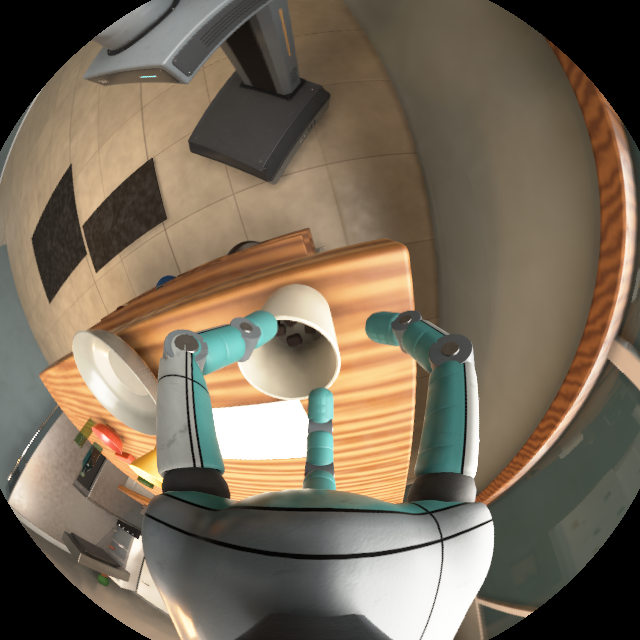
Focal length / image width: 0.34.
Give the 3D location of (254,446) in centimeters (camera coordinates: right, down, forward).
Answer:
(-13.1, 25.3, 37.2)

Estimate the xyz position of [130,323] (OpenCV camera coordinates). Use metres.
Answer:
(-0.346, 0.006, 0.293)

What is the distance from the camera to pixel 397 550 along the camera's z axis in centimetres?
1.6

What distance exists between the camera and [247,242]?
34.48 inches

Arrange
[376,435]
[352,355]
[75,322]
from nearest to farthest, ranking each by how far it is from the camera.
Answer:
[352,355] → [376,435] → [75,322]

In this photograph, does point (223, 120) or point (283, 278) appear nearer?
point (283, 278)

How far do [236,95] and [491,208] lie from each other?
43.53 inches

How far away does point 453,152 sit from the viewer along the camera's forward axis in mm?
575

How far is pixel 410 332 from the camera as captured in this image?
0.302 feet

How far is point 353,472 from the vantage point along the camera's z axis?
0.436m

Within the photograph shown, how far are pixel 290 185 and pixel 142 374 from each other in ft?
3.407

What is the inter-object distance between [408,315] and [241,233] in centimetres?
114.9

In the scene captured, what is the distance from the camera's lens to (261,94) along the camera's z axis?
529 millimetres

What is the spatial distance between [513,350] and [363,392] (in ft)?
2.348

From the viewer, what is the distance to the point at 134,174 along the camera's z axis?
2.613 feet

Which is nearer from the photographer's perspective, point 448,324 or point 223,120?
point 223,120

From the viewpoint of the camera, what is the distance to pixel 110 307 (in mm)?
1221

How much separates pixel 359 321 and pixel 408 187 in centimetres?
106.2

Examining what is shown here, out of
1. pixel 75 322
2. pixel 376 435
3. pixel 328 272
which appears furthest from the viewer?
pixel 75 322

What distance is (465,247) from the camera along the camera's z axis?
2.553 feet

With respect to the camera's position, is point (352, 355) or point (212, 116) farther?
point (212, 116)

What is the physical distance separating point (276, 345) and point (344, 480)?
0.461m

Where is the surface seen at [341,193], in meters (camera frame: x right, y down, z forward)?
(0.108, -0.634, 0.964)
